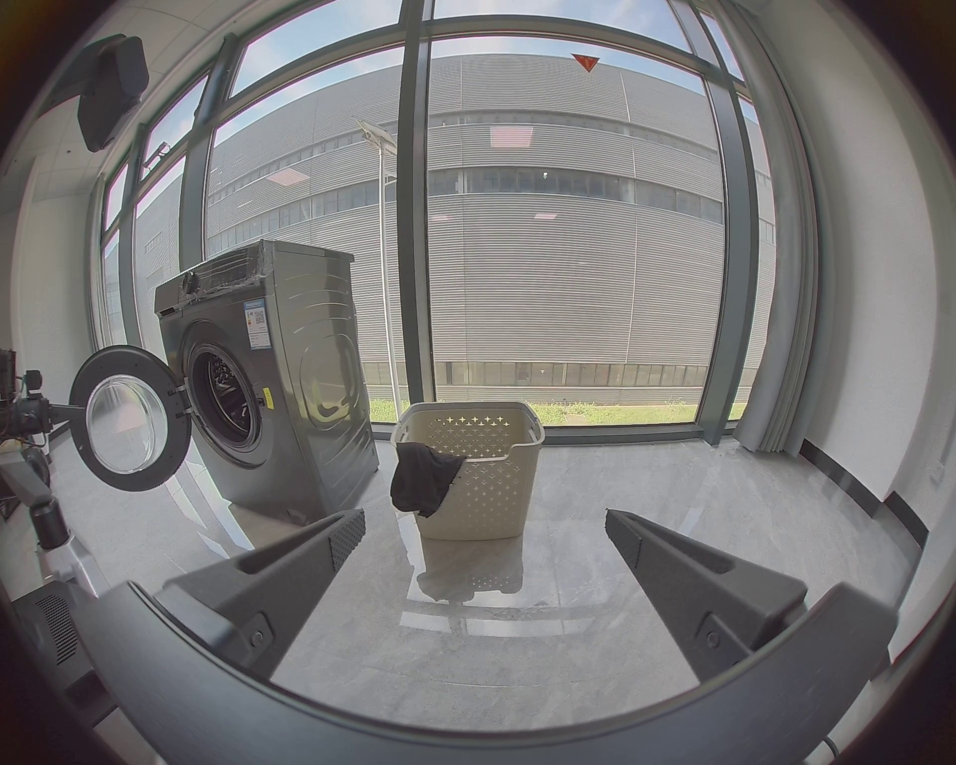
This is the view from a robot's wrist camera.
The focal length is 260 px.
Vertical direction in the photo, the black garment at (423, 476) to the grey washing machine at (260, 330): up.
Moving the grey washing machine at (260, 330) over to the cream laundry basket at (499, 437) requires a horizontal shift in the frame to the right.
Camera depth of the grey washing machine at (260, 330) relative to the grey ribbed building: closer.
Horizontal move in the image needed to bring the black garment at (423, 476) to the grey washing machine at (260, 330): left.
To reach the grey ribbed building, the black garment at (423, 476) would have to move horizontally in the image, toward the right.
